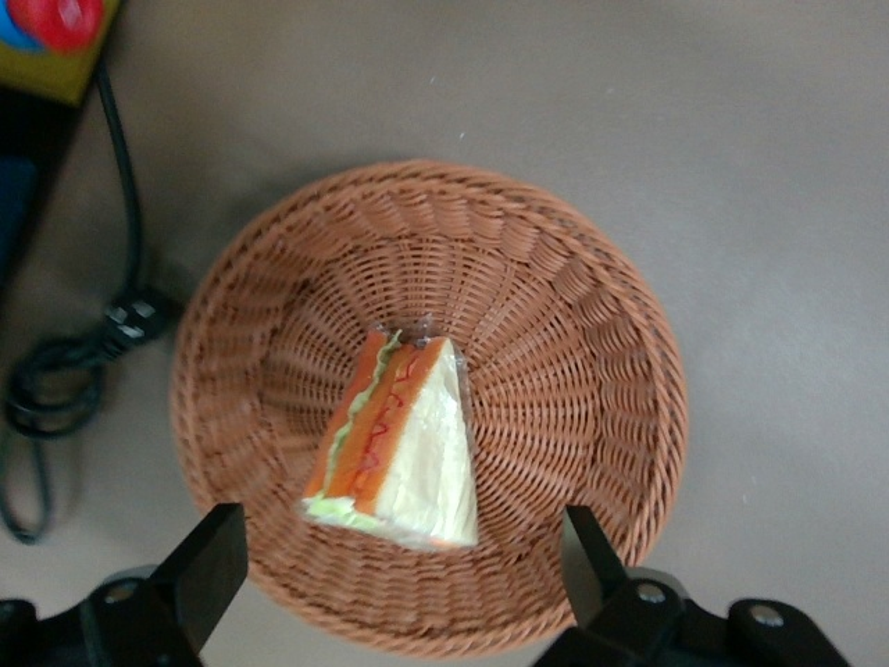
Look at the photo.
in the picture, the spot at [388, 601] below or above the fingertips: Below.
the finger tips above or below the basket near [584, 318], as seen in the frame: Below.
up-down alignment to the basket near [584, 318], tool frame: Up: 1.5 in.
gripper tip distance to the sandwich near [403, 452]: 3.5 in.
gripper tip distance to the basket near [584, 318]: 7.5 in.
